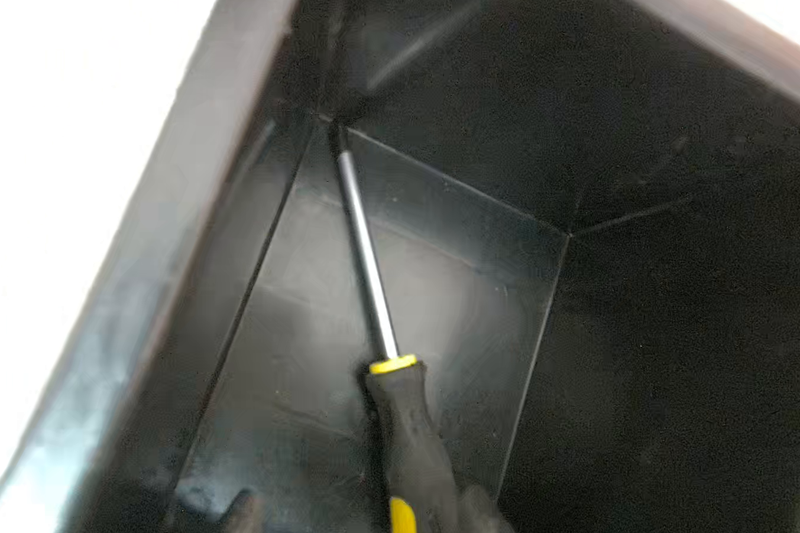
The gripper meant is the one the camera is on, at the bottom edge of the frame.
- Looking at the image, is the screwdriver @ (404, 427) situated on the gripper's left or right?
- Right.
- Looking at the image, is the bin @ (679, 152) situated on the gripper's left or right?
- Right.
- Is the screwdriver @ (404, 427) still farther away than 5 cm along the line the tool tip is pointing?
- No.
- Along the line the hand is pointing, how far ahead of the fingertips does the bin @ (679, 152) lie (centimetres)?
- 2.7 cm.
